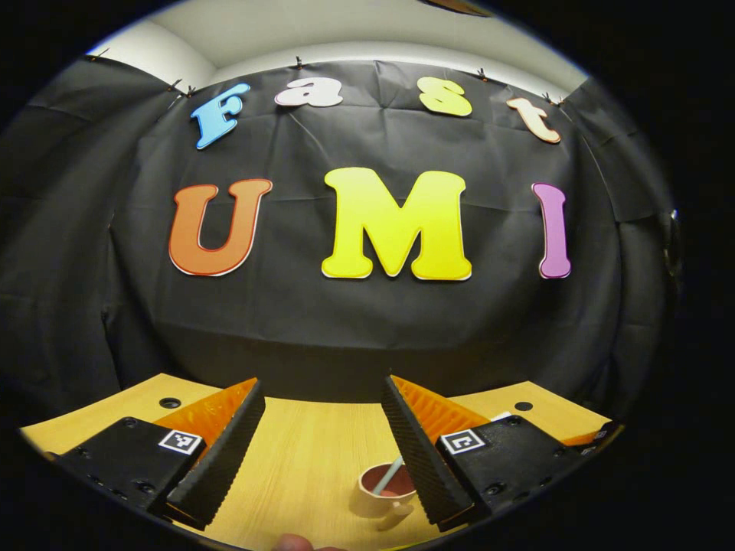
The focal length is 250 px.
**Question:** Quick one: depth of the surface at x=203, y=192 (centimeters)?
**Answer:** 48.8 centimeters

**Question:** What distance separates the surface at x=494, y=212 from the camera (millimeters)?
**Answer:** 553 millimeters

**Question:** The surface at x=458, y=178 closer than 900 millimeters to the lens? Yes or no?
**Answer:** yes

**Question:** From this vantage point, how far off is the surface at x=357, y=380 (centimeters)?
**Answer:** 47.6 centimeters

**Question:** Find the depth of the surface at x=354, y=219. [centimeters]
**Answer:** 52.0 centimeters

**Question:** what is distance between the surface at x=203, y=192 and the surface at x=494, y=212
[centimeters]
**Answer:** 74.5 centimeters

